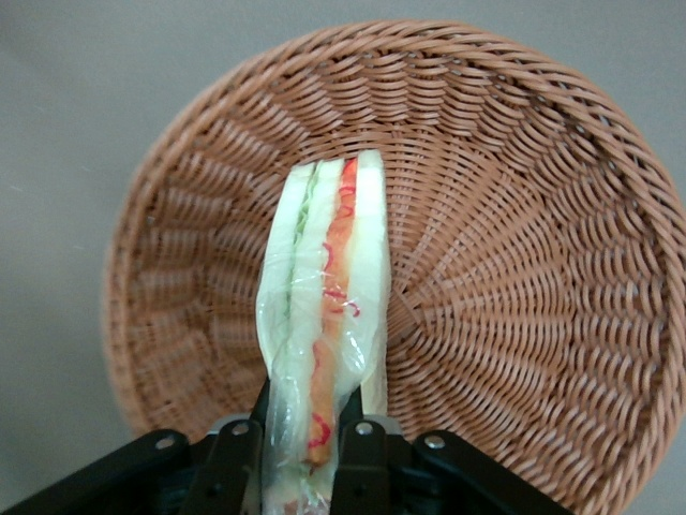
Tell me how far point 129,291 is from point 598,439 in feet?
0.85

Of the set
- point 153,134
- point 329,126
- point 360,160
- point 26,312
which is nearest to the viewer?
point 360,160

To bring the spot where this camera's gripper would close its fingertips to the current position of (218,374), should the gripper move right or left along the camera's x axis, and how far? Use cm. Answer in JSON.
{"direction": "left", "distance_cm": 6.6}

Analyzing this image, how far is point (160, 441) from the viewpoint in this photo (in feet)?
0.36

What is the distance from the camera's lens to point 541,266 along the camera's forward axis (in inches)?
9.10

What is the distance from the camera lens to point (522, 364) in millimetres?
239

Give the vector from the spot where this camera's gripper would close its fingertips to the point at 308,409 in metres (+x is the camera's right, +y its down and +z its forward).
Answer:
(0.000, -0.004, -0.027)

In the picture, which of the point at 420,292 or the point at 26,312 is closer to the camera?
the point at 420,292

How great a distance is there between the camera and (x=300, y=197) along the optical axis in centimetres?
17.9

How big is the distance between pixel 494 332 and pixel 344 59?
0.17 meters

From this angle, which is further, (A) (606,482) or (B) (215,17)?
(B) (215,17)

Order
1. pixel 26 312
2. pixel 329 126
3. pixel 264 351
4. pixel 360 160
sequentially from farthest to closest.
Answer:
pixel 26 312 → pixel 329 126 → pixel 360 160 → pixel 264 351

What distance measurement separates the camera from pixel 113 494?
9.2 cm

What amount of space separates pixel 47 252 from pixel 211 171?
138 mm

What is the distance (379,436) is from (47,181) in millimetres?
267

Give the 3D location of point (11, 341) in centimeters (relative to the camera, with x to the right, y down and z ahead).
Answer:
(-22.4, 5.3, 27.7)

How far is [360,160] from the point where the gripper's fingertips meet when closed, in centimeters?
10.5

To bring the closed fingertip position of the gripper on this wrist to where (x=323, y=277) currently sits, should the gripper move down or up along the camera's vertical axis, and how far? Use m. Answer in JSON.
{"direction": "up", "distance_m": 0.047}

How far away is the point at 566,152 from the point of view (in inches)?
7.92

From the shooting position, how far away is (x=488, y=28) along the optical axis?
235 mm

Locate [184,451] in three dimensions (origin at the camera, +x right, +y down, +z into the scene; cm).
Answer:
(-4.3, 5.0, 11.1)

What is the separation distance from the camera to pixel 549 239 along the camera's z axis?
9.10 inches

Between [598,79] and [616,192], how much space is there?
0.269ft

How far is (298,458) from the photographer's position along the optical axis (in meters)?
0.13

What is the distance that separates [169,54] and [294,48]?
10.4 centimetres

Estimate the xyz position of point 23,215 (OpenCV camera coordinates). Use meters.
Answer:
(-0.208, -0.031, 0.266)

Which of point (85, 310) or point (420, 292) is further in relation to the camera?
point (85, 310)
